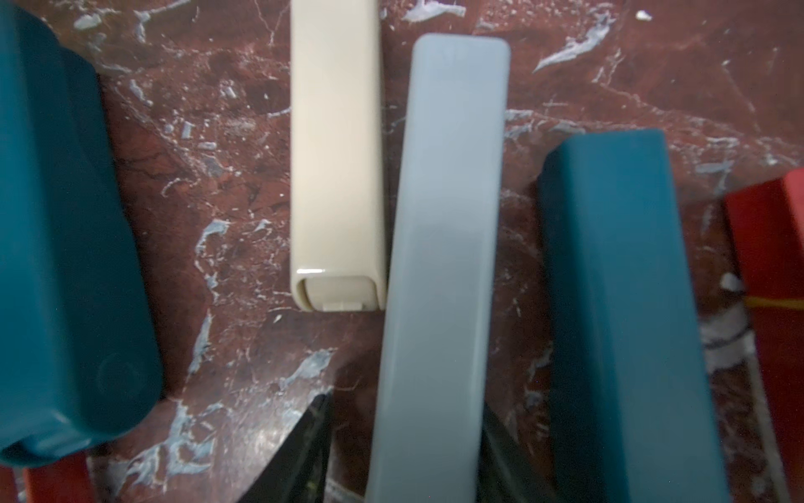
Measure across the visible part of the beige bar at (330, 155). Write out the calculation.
Real size ≈ 2.6 cm
Opposite edges: (290, 155), (381, 155)
Size in the image = 381 - 290 = 91 px
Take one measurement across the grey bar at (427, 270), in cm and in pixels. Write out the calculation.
Real size ≈ 2.7 cm
Opposite edges: (390, 267), (494, 276)
Size in the image = √((494 - 390)² + (276 - 267)²) = 104 px
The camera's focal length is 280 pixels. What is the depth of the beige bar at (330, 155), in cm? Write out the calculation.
Distance from the camera = focal length · real size / size in the image = 280 · 2.6 / 91 = 8.0 cm
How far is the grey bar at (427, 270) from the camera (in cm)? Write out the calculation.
Distance from the camera = focal length · real size / size in the image = 280 · 2.7 / 104 = 7.3 cm
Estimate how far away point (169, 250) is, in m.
0.114
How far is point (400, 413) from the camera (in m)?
0.070
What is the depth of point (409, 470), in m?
0.068
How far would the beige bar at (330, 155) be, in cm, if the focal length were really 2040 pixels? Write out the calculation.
Distance from the camera = focal length · real size / size in the image = 2040 · 2.6 / 91 = 58.3 cm
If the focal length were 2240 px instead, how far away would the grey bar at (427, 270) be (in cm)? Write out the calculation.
Distance from the camera = focal length · real size / size in the image = 2240 · 2.7 / 104 = 58.2 cm
